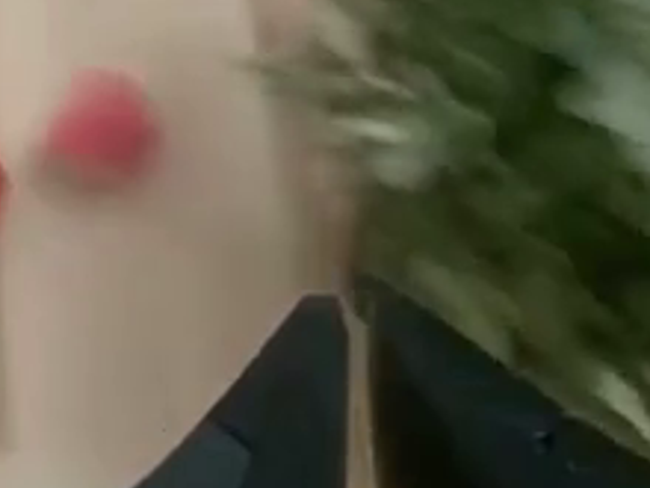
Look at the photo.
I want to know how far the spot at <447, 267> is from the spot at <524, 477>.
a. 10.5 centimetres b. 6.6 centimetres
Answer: a. 10.5 centimetres
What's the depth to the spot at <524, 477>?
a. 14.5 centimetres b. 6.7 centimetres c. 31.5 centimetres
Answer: b. 6.7 centimetres
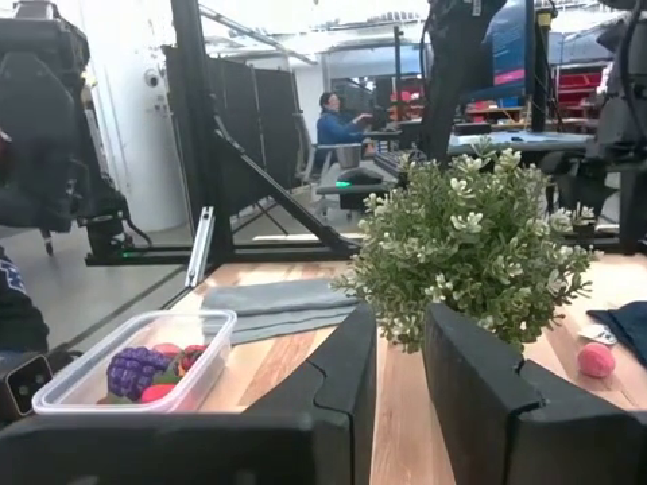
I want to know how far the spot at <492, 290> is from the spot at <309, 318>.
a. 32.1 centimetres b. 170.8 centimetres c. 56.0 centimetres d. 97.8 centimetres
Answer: a. 32.1 centimetres
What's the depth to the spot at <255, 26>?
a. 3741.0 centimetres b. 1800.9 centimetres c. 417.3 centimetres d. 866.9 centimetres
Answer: c. 417.3 centimetres
